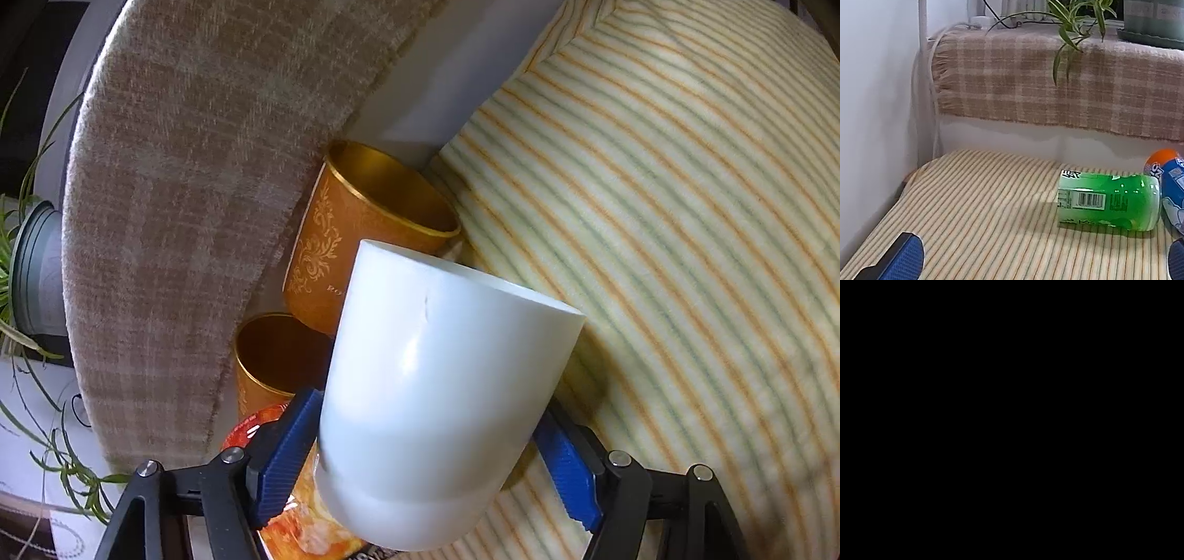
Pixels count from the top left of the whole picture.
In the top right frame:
Question: What's the distance to pixel [984, 23] from the camera position? Roughly is fine.
Answer: 57 cm

Question: So how far away from us is the green bottle at [1108, 202] in this picture? Roughly is fine.
Answer: 31 cm

Question: How far off is pixel [918, 216] from whoever took this picture? Roughly is fine.
Answer: 36 cm

Question: How much distance separates the camera from pixel [1021, 208]? Roughly is fine.
Answer: 37 cm

